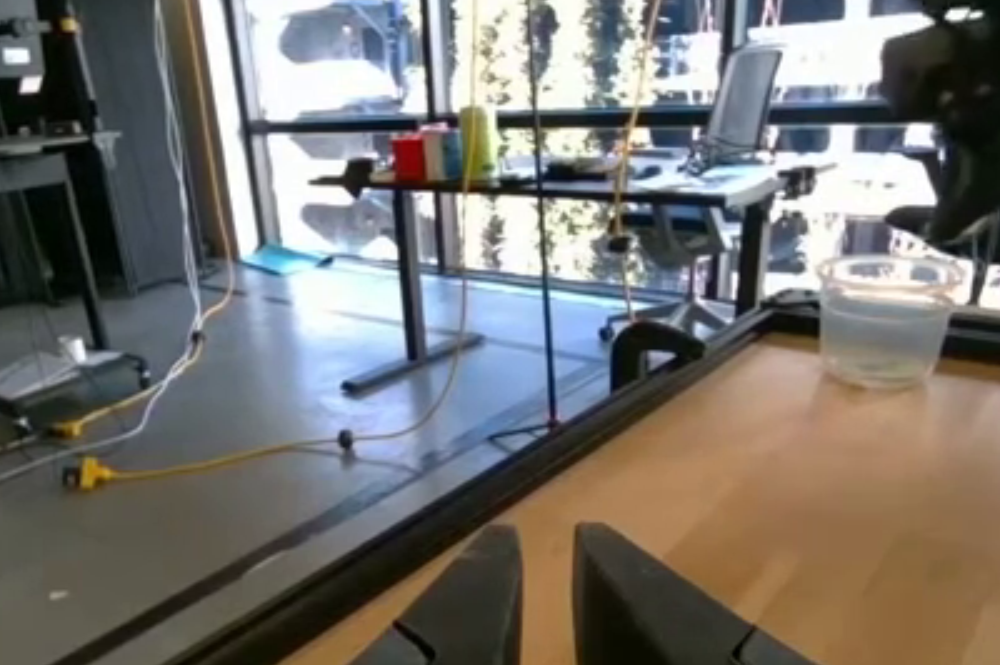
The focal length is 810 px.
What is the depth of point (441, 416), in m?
2.717
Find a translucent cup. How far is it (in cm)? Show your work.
Pixel: (883, 293)
Endpoints: (891, 258), (891, 388)
Size in pixels = 388 - 258 = 130 px
Physical size: about 10.3 cm
Distance = focal length * physical size / size in pixels = 810 * 10.3 / 130 = 64.2 cm
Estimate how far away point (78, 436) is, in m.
2.740
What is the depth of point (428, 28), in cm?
366.6
